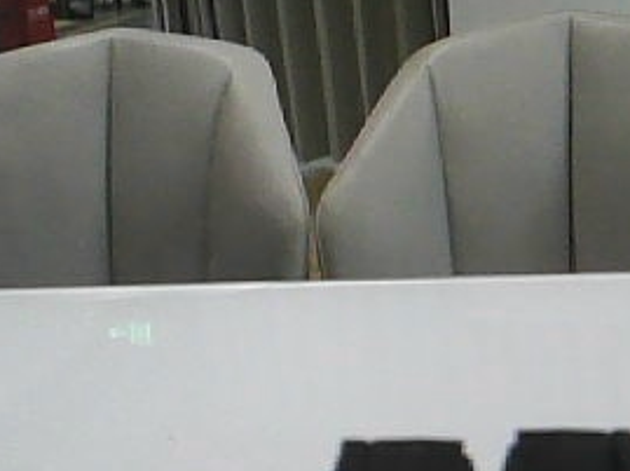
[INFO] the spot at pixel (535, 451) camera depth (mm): 113
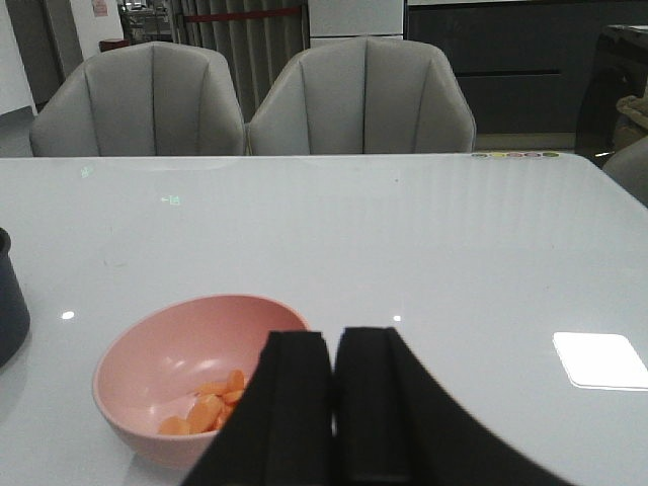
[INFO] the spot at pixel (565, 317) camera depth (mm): 434
